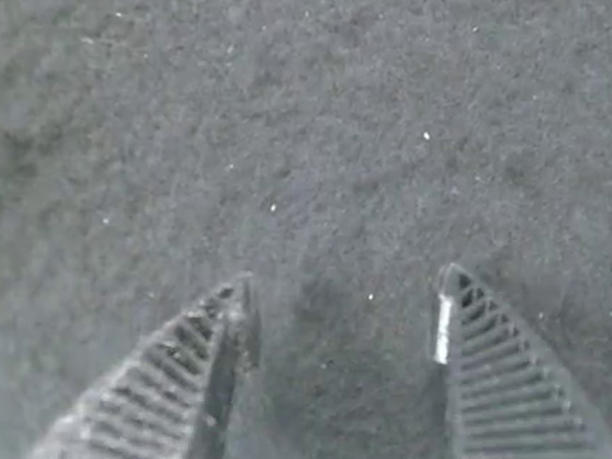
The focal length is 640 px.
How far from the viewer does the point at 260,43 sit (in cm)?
14.3

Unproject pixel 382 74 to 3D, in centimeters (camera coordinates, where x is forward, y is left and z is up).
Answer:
(14.2, -1.7, 3.5)

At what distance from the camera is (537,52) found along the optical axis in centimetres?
14.3

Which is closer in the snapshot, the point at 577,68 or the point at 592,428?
the point at 592,428

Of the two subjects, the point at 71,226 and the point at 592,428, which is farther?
the point at 71,226

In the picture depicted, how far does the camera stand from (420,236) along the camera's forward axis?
0.14m

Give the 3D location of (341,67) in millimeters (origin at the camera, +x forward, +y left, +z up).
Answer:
(142, -8, 36)

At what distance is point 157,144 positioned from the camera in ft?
0.46

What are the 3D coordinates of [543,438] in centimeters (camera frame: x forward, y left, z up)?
(8.9, -3.3, -2.9)

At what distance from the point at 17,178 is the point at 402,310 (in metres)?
0.09

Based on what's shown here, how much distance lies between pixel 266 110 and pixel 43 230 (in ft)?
0.18

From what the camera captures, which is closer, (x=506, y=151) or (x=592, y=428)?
(x=592, y=428)

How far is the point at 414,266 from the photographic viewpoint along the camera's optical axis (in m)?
0.14

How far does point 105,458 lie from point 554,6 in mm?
129

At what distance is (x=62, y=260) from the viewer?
0.457 ft

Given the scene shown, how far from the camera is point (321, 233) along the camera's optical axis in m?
0.14

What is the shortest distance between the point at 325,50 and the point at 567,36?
5.5 cm

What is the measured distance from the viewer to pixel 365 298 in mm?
139

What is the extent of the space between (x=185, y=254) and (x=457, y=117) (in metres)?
0.07

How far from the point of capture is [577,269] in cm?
13.9
